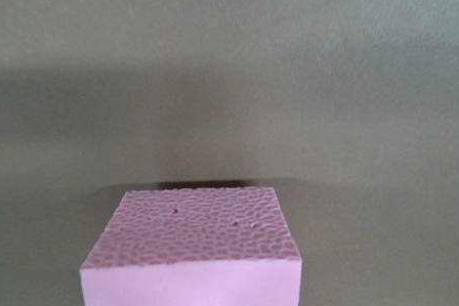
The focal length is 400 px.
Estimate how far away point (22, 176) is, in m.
0.175
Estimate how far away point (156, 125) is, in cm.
16.9
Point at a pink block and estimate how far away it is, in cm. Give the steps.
Pixel: (190, 274)
Opposite edges: (84, 295), (298, 295)
Size in pixels = 298 − 84 = 214 px
Real size ≈ 5.7 cm
Depth = focal length × real size / size in pixels = 400 × 5.7 / 214 = 10.7 cm
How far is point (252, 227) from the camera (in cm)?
12.3
